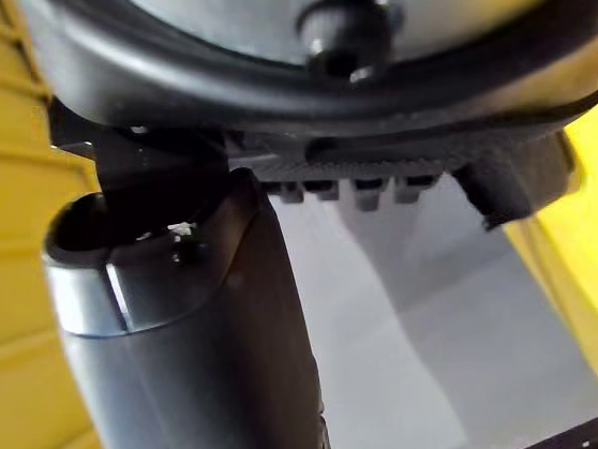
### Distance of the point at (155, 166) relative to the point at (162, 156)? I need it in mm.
roughly 2 mm

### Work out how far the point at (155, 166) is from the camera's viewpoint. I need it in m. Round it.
roughly 0.06 m

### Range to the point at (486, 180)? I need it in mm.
roughly 140 mm

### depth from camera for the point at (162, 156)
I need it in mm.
roughly 62 mm

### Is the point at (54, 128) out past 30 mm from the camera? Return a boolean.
true

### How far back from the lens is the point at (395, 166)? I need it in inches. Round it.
roughly 3 in

